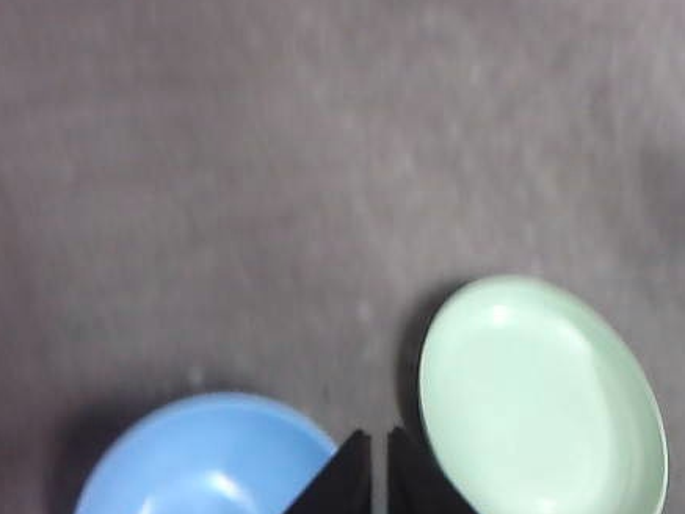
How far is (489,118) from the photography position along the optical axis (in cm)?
64.6

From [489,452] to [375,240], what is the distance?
0.169 metres

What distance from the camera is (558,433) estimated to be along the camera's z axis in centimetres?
49.2

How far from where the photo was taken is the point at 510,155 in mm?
632

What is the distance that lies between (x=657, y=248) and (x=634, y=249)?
3.2cm

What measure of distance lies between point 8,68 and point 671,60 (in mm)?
719

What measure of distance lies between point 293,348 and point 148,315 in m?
0.090

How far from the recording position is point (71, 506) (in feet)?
1.178

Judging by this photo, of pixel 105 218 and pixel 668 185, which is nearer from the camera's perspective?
pixel 105 218

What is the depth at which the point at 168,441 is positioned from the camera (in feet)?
1.171

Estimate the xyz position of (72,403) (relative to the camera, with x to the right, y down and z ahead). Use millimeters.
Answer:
(-142, 78, 383)

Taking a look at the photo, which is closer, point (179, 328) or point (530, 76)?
point (179, 328)

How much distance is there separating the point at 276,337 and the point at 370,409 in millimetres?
75

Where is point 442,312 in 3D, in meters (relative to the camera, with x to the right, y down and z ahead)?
(0.068, 0.038, 0.476)

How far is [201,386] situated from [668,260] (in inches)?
17.88

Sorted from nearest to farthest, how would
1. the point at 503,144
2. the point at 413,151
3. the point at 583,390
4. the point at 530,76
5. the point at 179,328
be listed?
the point at 179,328
the point at 583,390
the point at 413,151
the point at 503,144
the point at 530,76

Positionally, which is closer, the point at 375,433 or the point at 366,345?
the point at 375,433

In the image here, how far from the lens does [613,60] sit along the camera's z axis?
789 mm

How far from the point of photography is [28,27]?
49.2 cm

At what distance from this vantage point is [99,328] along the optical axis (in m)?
0.408

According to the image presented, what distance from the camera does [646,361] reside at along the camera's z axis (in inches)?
22.46

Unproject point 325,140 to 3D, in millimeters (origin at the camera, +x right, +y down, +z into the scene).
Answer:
(-13, -89, 549)

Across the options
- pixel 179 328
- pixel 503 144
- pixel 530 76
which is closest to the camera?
pixel 179 328
